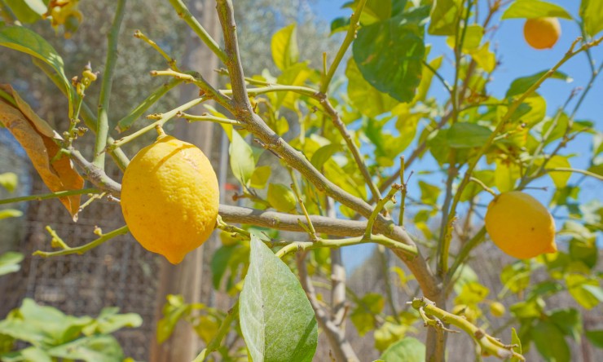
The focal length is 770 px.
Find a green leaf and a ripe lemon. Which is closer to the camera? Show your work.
Green leaf: at (393, 54), depth ≈ 75.2 cm
Ripe lemon: at (170, 198), depth ≈ 52.8 cm
Depths: 52.8 < 75.2
Closer to the camera: ripe lemon
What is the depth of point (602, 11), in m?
0.772
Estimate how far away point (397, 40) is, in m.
0.752
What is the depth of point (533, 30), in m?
0.938
